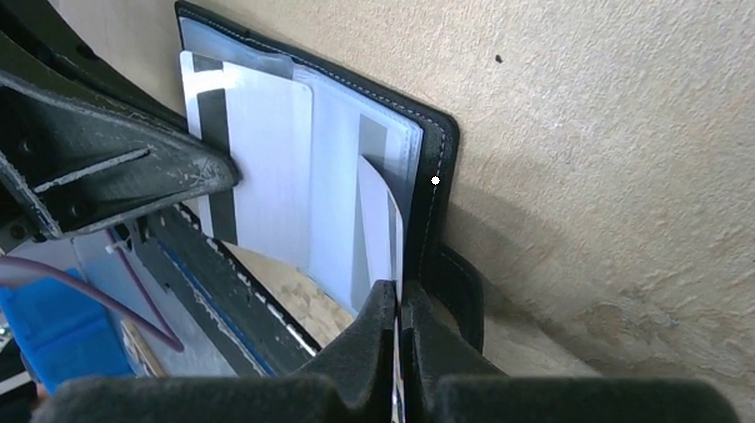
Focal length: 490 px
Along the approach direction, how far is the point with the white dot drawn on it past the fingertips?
2.1 centimeters
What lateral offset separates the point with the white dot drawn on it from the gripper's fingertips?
1.1 centimeters right
